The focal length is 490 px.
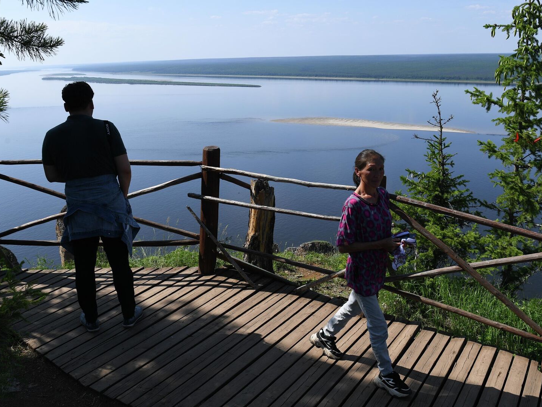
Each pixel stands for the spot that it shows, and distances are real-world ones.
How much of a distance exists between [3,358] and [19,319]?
6.50ft

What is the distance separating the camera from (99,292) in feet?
17.1

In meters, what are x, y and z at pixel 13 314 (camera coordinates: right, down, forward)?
(-1.37, 0.59, 2.69)

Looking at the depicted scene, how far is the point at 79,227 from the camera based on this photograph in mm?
3903

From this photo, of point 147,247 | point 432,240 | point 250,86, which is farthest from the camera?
point 250,86

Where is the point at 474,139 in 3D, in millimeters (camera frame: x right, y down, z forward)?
(9742, -3049, 23261)

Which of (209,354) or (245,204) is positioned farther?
(245,204)

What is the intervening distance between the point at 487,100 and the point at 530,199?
5.50 feet

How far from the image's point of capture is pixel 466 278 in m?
6.53

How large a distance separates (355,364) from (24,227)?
394 cm

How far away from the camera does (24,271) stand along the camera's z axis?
5.94 metres

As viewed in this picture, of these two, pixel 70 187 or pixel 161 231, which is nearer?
pixel 70 187

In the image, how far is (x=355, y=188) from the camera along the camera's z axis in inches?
160

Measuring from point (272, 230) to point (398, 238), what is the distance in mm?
3088

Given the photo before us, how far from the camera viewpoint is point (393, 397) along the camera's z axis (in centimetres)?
335

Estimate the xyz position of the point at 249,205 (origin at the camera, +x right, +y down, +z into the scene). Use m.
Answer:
(-0.22, 0.02, 5.15)

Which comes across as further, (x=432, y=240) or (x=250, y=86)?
(x=250, y=86)

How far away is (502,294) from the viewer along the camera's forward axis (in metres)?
3.74

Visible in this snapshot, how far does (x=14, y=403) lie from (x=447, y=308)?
342 centimetres

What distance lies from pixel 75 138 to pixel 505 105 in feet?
21.4

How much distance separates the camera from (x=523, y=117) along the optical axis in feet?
24.4

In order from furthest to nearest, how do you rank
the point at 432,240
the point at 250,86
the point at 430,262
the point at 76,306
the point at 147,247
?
the point at 250,86 > the point at 147,247 > the point at 430,262 > the point at 76,306 > the point at 432,240

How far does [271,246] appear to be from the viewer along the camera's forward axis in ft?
20.4
